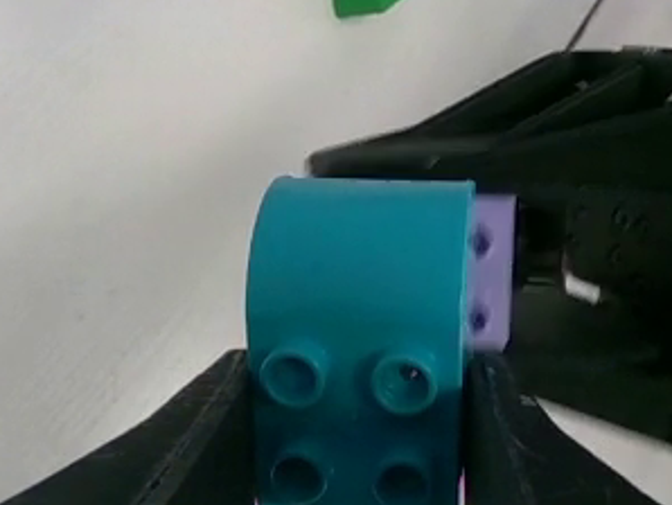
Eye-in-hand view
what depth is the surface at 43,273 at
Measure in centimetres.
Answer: It's roughly 34 centimetres from the lens.
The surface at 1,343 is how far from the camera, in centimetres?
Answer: I'd say 33 centimetres.
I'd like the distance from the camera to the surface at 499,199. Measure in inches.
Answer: It's roughly 7 inches from the lens.
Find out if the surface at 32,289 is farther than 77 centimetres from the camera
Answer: no
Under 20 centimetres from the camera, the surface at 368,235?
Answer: yes
